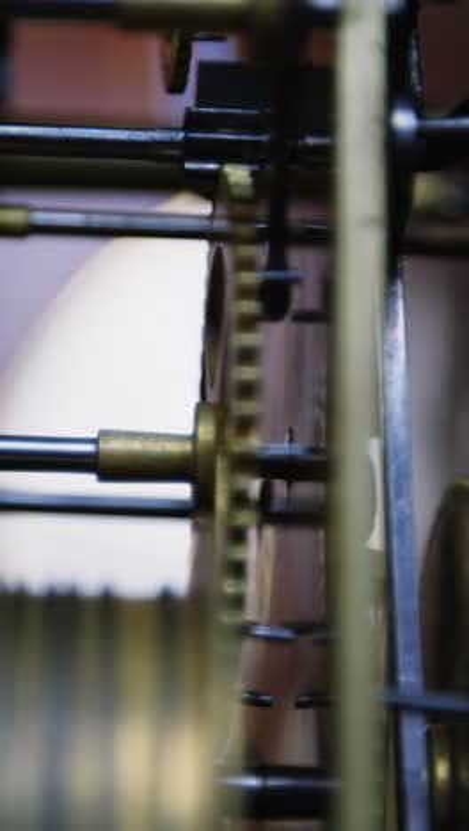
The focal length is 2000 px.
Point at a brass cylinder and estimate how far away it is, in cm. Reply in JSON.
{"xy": [144, 457], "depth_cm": 23.0}
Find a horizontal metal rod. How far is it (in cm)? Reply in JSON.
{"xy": [279, 792], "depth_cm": 22.7}
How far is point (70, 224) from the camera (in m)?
0.24
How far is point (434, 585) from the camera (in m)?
0.29
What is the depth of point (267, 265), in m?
0.21
